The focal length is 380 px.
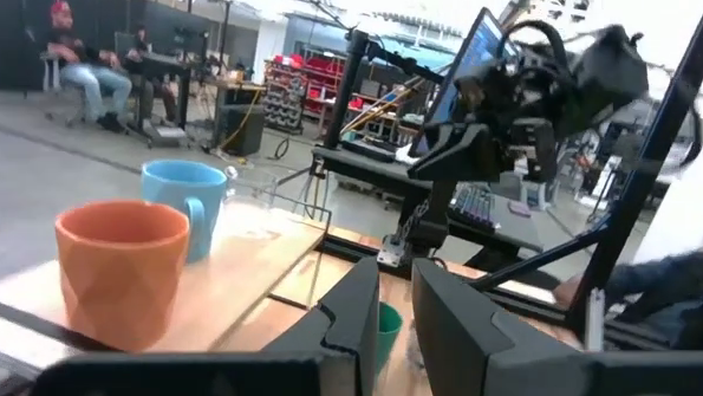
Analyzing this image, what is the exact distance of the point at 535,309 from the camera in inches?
27.80

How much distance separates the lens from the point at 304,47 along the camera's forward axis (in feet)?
15.96

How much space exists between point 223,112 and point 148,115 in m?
0.91

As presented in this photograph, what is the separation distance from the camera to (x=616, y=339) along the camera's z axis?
641 mm

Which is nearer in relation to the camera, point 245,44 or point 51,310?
point 51,310

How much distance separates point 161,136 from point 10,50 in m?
1.69

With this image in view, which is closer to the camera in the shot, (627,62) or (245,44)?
(627,62)

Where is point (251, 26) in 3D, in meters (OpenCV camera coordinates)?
(-1.232, -2.104, 4.764)

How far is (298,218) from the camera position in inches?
23.16

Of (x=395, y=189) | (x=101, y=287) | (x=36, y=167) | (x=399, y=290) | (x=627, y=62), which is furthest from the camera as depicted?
(x=36, y=167)

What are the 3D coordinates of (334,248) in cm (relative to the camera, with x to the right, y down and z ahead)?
(-3.5, 10.9, 82.1)

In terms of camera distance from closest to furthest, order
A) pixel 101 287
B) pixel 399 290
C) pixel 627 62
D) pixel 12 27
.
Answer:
pixel 101 287 < pixel 627 62 < pixel 399 290 < pixel 12 27

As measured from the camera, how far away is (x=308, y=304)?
2.055 ft

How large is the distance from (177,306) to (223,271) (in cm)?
7.2

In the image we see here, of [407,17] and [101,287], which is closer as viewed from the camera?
[101,287]

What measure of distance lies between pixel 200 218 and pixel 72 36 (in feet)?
16.76

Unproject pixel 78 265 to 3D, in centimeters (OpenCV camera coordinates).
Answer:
(-17.6, 4.4, 24.8)

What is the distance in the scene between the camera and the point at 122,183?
313.0cm

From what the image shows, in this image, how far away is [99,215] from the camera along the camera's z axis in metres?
0.30

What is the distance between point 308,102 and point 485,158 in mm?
4774

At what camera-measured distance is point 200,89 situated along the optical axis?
175.04 inches

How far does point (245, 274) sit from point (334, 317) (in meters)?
0.36

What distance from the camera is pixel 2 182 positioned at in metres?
2.72
